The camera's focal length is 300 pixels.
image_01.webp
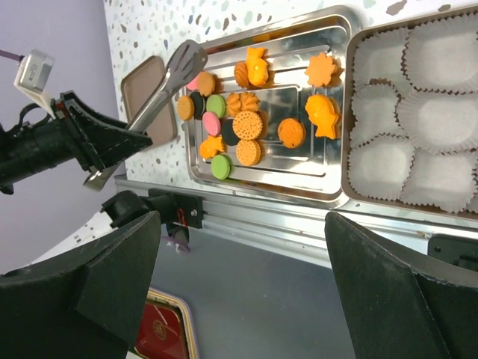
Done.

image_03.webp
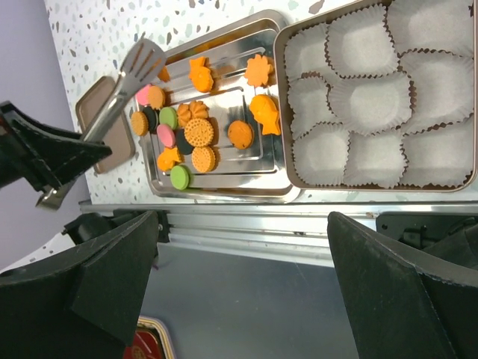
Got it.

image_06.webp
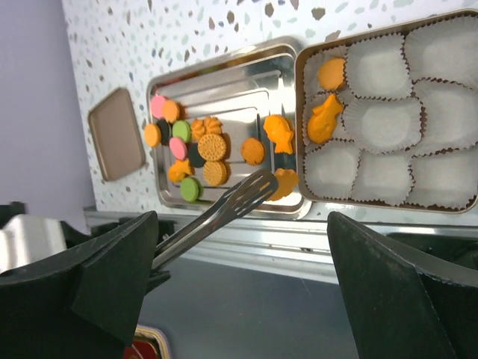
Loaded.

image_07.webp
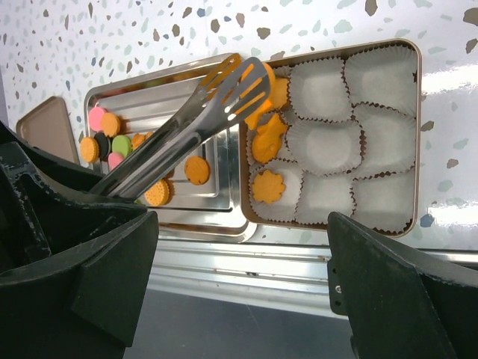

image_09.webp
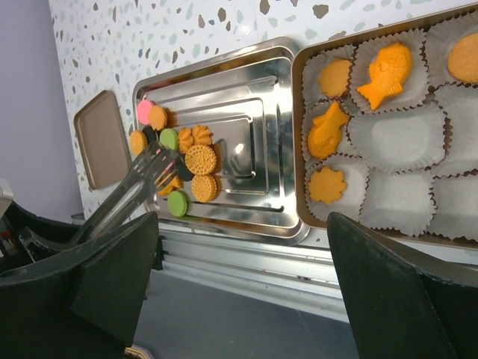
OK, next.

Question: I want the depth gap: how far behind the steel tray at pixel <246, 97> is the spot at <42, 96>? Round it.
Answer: 35 cm.

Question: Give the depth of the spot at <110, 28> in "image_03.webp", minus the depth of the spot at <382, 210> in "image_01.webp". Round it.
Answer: 22 cm.

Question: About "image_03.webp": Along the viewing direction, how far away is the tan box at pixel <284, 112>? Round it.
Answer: 35 cm.

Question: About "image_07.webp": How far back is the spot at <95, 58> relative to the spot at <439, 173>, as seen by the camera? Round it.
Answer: 23 cm.

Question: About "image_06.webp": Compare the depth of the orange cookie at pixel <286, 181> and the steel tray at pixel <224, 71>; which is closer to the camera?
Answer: The orange cookie.

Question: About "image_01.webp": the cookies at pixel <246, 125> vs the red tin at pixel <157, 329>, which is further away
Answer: The red tin.

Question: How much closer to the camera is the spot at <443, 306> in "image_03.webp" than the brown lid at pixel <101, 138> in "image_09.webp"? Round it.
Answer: 59 cm.

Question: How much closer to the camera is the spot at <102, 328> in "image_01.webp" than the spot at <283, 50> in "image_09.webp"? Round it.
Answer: 26 cm.

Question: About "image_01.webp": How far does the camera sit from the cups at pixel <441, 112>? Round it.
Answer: 31 cm.

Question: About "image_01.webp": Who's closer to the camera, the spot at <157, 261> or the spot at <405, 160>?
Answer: The spot at <405, 160>.

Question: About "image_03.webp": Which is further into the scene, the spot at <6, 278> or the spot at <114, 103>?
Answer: The spot at <114, 103>.

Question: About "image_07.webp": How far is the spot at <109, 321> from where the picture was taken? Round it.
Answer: 10 cm.

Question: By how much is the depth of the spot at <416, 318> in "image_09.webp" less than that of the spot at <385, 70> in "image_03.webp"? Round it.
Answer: 23 cm.

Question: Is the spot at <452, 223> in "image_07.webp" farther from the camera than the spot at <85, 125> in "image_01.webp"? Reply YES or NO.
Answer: NO.

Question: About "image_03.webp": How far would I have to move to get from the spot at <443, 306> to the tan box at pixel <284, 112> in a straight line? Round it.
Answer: 31 cm.

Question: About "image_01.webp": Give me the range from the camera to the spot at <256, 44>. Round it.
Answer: 45 cm.

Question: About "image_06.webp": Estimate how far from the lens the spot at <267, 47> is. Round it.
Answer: 42 cm.

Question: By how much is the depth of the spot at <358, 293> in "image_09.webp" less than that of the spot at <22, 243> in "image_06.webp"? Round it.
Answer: 6 cm.

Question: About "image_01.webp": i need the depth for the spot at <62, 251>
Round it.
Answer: 50 cm.

